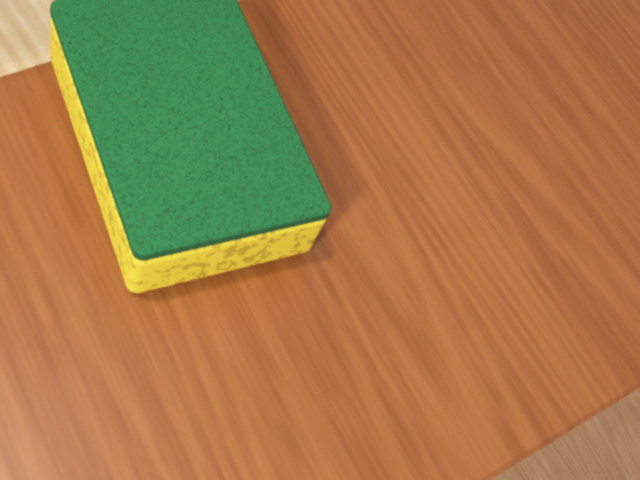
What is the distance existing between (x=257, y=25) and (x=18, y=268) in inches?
6.14

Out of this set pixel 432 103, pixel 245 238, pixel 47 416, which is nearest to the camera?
pixel 47 416

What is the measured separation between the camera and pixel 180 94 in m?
0.294

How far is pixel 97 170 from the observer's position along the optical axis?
285mm

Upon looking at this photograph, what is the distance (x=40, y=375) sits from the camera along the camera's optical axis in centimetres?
26.2

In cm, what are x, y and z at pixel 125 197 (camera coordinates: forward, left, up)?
(26.7, 6.4, 1.4)

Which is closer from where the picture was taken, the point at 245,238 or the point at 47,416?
the point at 47,416

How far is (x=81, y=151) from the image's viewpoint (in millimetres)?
308

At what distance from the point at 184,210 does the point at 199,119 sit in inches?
1.53

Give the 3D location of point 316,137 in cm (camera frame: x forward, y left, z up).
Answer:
(34.2, 0.1, 4.3)

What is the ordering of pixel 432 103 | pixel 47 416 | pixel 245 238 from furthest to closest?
pixel 432 103 → pixel 245 238 → pixel 47 416

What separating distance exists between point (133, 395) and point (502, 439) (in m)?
0.133

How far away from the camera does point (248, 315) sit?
293 millimetres

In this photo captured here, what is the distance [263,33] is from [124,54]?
3.35 inches

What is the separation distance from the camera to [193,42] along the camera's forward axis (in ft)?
1.010

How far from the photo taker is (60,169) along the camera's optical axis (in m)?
0.301

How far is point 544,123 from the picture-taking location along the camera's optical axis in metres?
0.384

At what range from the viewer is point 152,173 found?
0.900 ft

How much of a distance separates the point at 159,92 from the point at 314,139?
7.5cm

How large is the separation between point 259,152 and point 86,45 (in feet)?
0.241

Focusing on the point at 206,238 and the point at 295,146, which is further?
the point at 295,146

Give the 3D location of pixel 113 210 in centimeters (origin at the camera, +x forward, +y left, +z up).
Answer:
(27.5, 7.0, 1.0)
